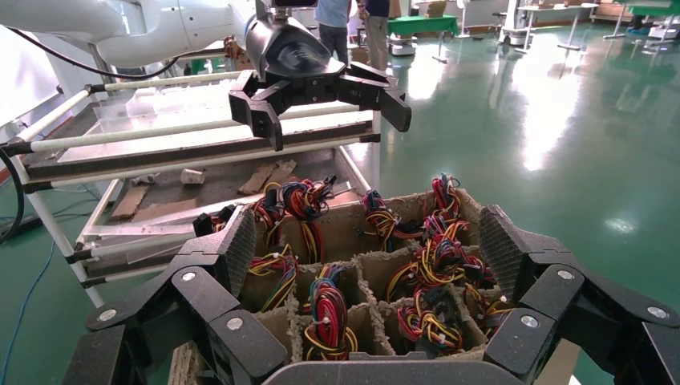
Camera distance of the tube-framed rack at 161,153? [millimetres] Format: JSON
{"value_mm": 1081}
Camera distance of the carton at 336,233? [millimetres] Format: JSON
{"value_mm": 524}
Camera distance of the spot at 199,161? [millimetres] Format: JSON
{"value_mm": 1103}
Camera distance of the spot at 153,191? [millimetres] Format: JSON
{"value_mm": 1635}
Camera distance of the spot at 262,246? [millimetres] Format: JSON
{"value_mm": 494}
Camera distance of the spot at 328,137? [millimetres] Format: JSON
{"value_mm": 1185}
